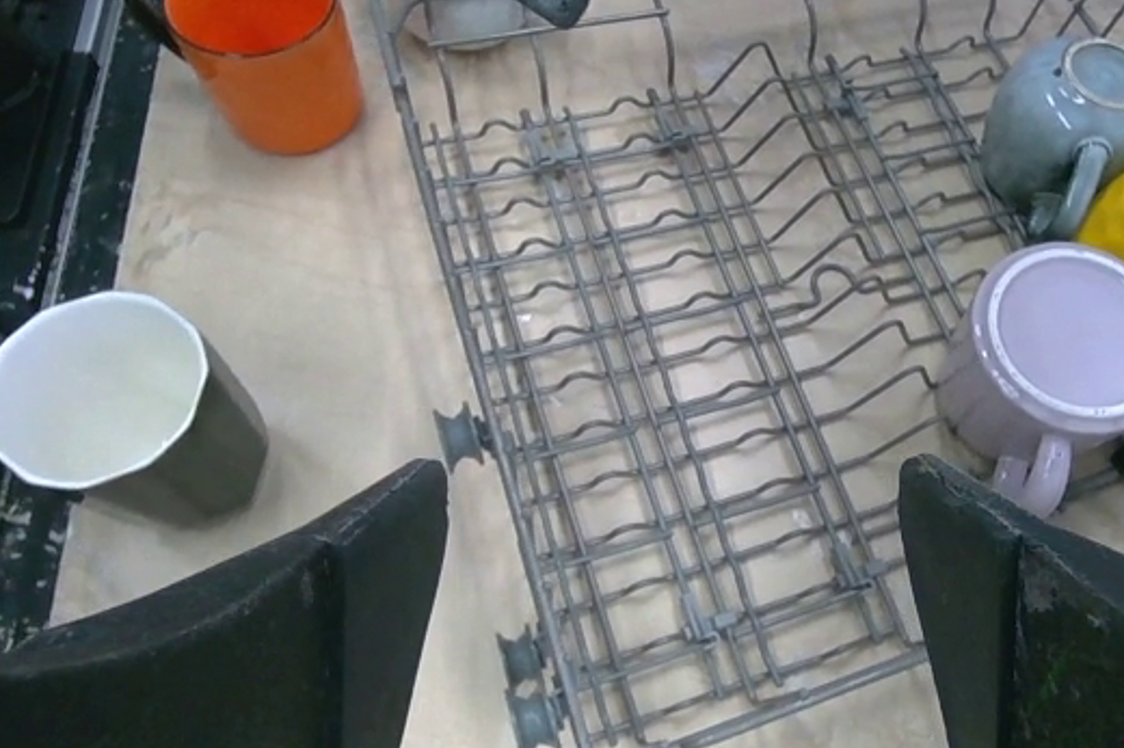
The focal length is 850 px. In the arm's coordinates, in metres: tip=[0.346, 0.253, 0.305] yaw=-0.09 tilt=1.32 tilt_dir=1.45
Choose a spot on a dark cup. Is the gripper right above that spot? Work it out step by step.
Dark cup: at (113, 405)
Going straight down, the gripper lands at: (613, 659)
Gap right in the image ≈ -0.221 m
Gap up in the image ≈ 0.095 m
Image right, in the arm's axes = (cos(yaw), sin(yaw)) = (cos(-0.09), sin(-0.09)) = (0.996, -0.090)
Image up, in the arm's axes = (-sin(yaw), cos(yaw)) = (0.090, 0.996)
Move = gap right × image right + gap up × image up = -0.221 × (0.996, -0.090) + 0.095 × (0.090, 0.996) = (-0.212, 0.115) m
Goal = tip + move = (0.346, 0.253) + (-0.212, 0.115) = (0.134, 0.368) m
Distance to move = √((-0.212)² + 0.115²) = 0.241 m
Lined up (within 0.02 m)? 0.241 ≥ 0.02, so no
